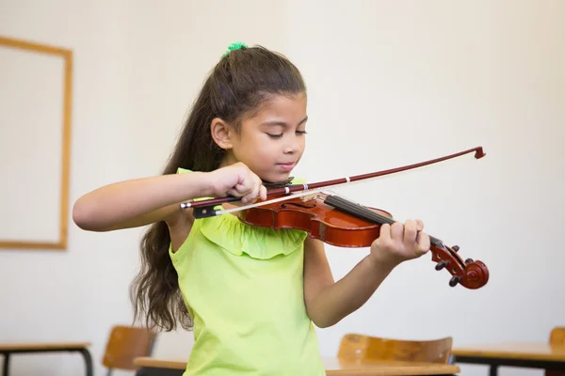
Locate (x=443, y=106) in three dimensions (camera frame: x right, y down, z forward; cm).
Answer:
(76, -38, 712)

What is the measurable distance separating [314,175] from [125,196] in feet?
12.8

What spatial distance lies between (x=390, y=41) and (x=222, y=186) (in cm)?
441

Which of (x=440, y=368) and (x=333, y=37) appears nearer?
(x=440, y=368)

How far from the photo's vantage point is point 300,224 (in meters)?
2.92

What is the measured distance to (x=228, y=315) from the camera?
9.42 feet

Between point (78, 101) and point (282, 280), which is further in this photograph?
point (78, 101)

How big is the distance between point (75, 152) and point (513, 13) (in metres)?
2.59

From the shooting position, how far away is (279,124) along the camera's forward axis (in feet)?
9.73

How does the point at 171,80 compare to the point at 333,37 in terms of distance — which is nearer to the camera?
the point at 333,37

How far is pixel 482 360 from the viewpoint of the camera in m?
5.00

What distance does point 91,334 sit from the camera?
8.37 metres

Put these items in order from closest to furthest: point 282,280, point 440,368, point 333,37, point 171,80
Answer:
point 282,280 → point 440,368 → point 333,37 → point 171,80

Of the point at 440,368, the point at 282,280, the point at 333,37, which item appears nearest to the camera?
the point at 282,280

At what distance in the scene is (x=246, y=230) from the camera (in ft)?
9.85

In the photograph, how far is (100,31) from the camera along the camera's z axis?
345 inches

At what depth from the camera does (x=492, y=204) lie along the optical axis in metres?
7.36

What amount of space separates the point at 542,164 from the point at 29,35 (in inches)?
114

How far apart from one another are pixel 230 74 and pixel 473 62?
4.23 metres

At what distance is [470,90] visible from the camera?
729 cm

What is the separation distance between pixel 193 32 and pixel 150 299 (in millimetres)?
4580

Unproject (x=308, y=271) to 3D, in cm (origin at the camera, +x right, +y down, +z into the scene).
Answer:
(5, 17, 313)

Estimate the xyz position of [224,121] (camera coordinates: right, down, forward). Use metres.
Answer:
(-0.12, -0.14, 3.19)
